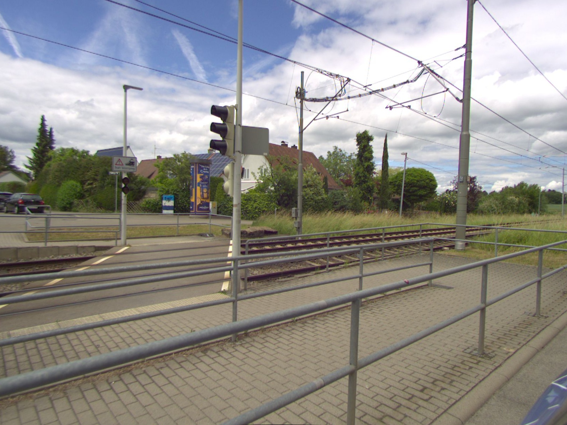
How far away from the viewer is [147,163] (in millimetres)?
72400

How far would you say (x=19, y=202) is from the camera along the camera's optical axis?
77.3 feet

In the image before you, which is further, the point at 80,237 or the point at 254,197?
the point at 254,197

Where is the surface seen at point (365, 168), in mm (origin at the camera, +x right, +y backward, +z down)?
(8371, -35845, -4341)

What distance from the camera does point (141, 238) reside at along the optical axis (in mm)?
13856

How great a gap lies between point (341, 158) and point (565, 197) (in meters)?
40.1

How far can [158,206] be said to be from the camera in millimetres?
26452

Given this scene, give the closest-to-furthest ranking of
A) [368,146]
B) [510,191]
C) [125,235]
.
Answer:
[125,235]
[368,146]
[510,191]

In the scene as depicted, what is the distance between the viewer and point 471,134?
12425mm

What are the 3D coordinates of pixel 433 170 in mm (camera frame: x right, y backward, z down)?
(17913, -42050, -4791)

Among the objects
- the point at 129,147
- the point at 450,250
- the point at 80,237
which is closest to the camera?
the point at 450,250

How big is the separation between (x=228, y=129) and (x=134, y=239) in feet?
30.1

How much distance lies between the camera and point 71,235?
13.2 meters

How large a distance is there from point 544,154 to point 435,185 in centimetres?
1117

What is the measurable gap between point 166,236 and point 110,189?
14.3 m

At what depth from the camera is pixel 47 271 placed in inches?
322

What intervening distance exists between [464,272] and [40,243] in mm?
12316

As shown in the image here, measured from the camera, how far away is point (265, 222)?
19403 millimetres

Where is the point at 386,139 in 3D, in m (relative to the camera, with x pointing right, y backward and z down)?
(11.17, -38.29, -7.63)

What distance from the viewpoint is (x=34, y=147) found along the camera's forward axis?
52441mm

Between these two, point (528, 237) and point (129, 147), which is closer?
point (528, 237)

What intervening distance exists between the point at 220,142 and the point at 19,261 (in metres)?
7.07

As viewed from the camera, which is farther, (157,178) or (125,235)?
(157,178)
